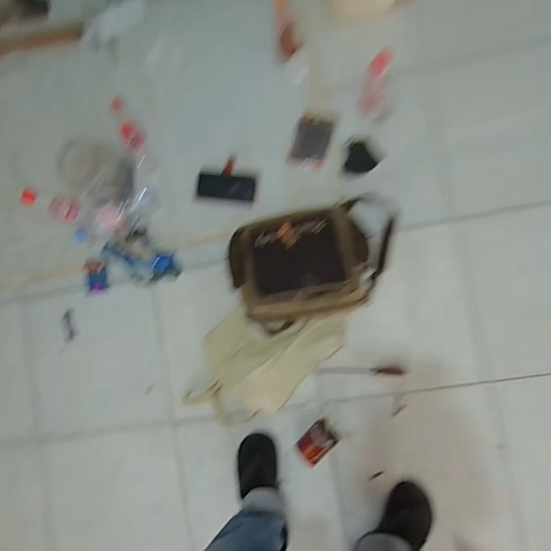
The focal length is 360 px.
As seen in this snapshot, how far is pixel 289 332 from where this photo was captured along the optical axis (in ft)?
2.874

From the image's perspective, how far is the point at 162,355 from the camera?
1006 millimetres

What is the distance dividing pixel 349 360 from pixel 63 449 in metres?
0.869

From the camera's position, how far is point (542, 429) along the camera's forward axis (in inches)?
40.80

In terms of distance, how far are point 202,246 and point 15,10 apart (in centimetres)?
84.6

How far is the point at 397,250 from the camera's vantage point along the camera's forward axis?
928 mm

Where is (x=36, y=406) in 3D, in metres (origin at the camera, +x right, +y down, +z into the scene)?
(-0.679, 0.372, 1.021)

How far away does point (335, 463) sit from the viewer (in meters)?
0.906

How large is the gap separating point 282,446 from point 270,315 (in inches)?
13.74

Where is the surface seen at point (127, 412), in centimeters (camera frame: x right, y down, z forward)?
(-46.5, 43.2, 113.4)

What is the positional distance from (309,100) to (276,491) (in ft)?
3.352

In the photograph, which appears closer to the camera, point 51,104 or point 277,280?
point 277,280

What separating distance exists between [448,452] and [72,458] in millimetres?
1040

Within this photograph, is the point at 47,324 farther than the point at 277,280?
Yes

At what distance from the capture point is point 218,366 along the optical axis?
0.916 meters

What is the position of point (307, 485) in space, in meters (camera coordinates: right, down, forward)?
(0.081, 0.525, 0.907)

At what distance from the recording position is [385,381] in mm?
909

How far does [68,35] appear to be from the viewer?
3.592 ft

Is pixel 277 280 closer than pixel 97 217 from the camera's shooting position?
Yes

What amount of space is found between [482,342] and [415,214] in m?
0.352

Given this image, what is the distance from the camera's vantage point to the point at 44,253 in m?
1.089
